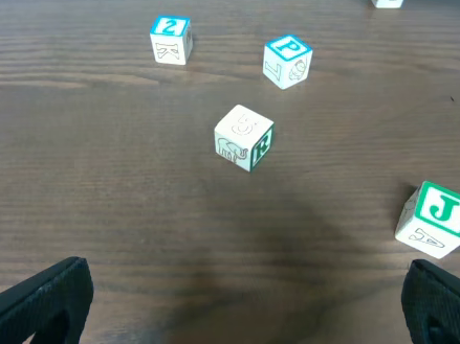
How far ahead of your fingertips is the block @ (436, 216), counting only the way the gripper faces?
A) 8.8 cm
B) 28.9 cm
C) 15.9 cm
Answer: A
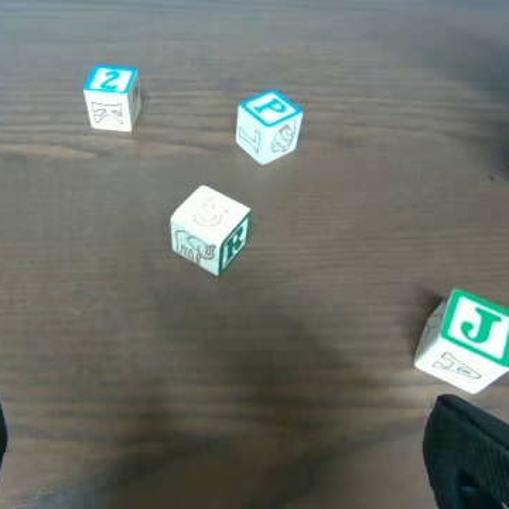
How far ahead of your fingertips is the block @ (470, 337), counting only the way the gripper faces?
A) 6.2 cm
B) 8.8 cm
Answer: B
